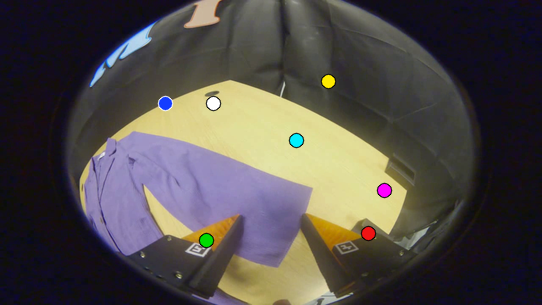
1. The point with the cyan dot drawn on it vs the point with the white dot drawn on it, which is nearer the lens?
The point with the cyan dot drawn on it
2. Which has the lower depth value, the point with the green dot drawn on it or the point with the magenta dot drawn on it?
The point with the green dot drawn on it
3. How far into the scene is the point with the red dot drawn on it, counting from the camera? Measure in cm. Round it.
11 centimeters
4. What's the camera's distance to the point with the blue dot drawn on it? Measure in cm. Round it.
39 centimeters
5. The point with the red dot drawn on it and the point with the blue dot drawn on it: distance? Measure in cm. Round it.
72 centimeters
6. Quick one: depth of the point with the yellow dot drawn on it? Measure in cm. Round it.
43 centimeters
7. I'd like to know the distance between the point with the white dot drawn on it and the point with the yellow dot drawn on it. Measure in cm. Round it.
44 centimeters
